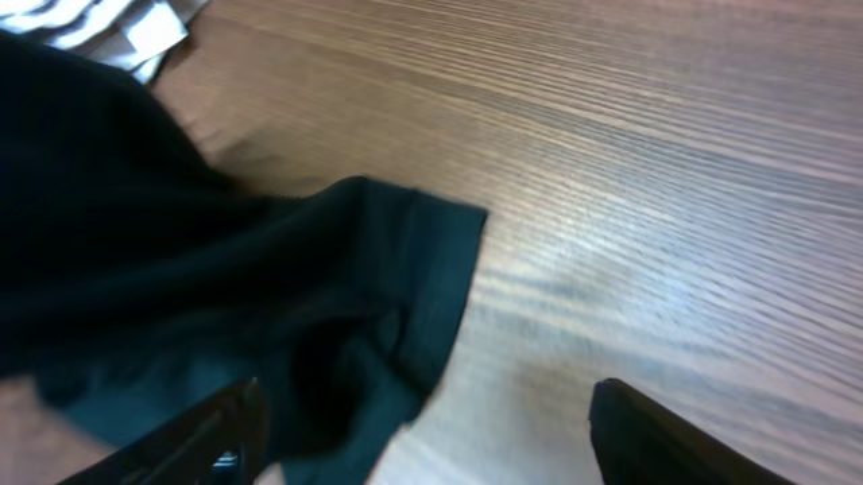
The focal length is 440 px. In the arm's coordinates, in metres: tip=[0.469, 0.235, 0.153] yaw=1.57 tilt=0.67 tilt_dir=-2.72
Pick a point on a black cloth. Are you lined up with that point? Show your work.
Black cloth: at (252, 291)
Going straight down, the gripper lands at: (517, 350)
Gap right in the image ≈ -0.162 m
Gap up in the image ≈ 0.034 m
Image right, in the arm's axes = (cos(yaw), sin(yaw)) = (cos(1.57), sin(1.57)) = (0.001, 1.000)
Image up, in the arm's axes = (-sin(yaw), cos(yaw)) = (-1.000, 0.001)
Move = gap right · image right + gap up · image up = -0.162 · (0.001, 1.000) + 0.034 · (-1.000, 0.001) = (-0.034, -0.162) m
Target = tip + move = (0.469, 0.235) + (-0.034, -0.162) = (0.435, 0.073) m
Length of the move = √((-0.034)² + (-0.162)²) = 0.166 m
Lined up (within 0.02 m)? 0.166 ≥ 0.02, so no
